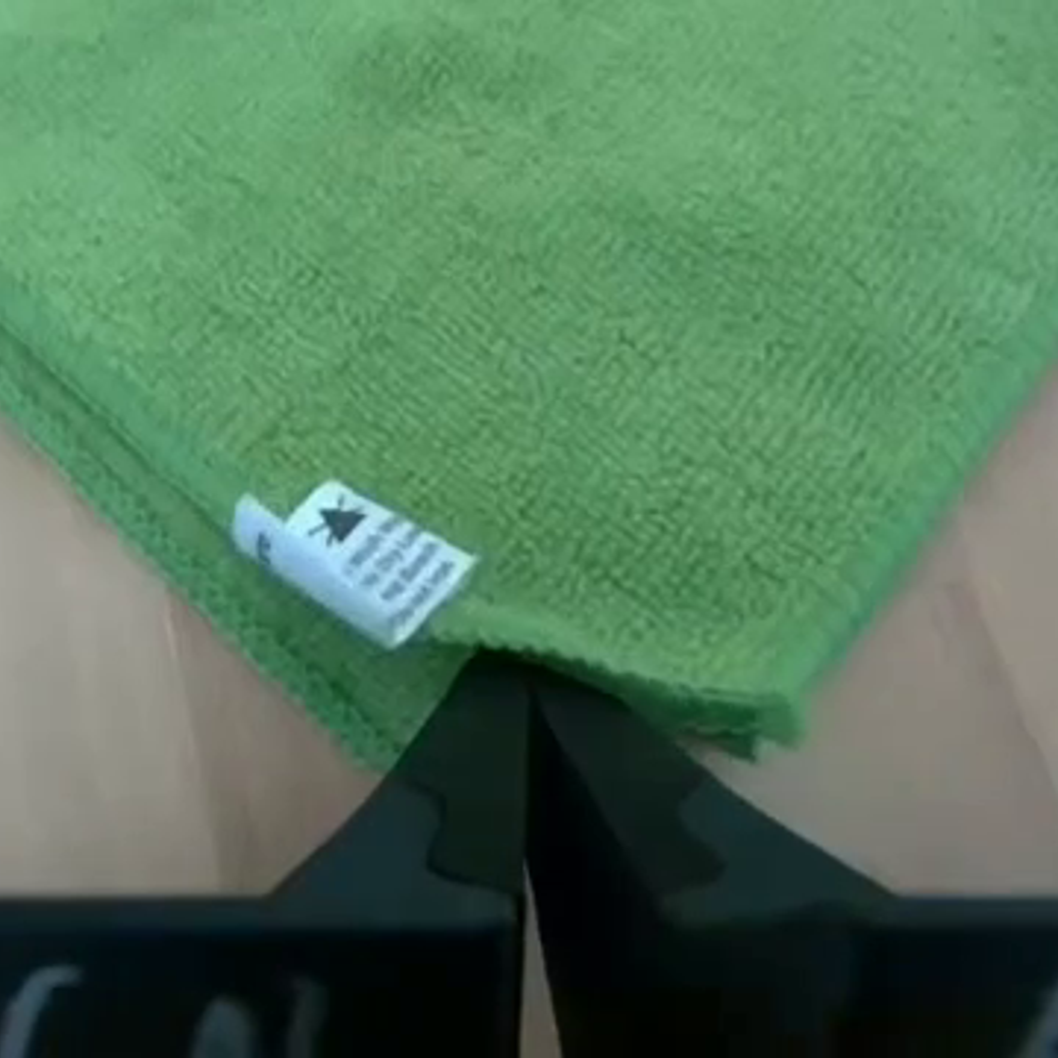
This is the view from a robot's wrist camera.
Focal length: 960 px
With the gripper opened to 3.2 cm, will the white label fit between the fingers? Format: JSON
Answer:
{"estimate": true}
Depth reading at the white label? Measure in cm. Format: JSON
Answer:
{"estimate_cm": 10.5}
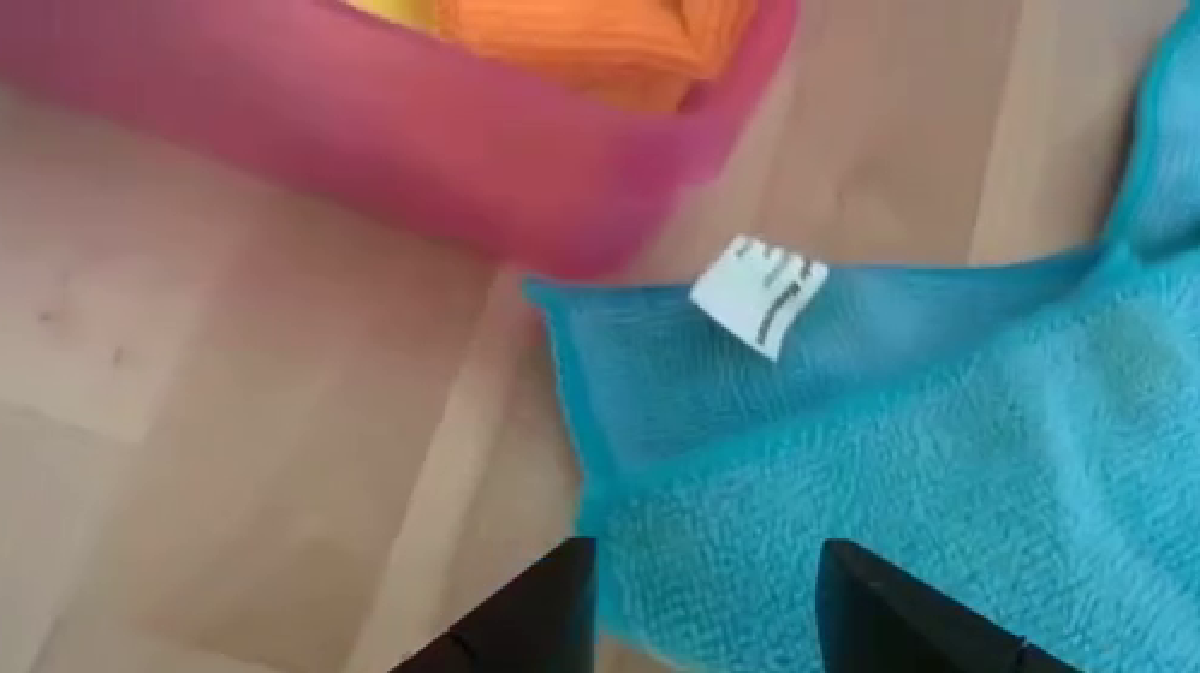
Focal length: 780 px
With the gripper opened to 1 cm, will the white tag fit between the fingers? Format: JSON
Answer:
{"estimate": false}
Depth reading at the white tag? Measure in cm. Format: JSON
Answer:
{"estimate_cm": 15.4}
